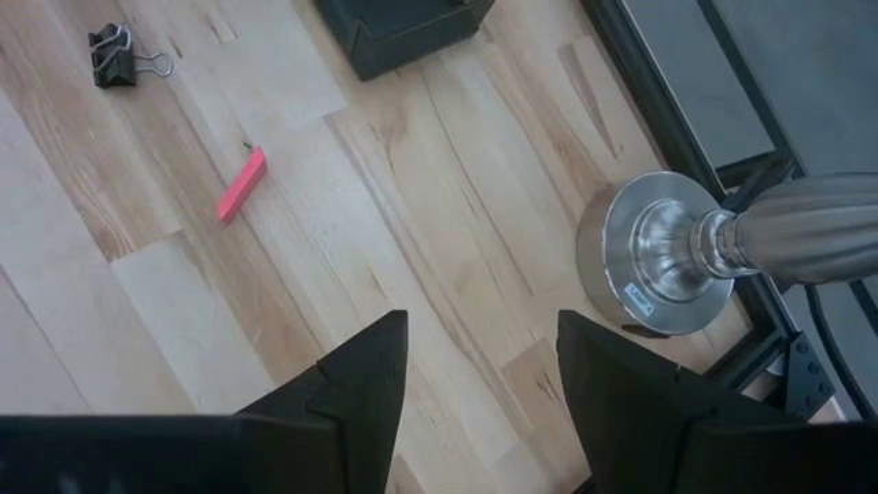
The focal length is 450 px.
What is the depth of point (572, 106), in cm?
36.5
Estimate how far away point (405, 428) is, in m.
0.294
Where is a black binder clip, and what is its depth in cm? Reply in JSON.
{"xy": [114, 56], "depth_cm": 26.1}
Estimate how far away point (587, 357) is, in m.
0.087
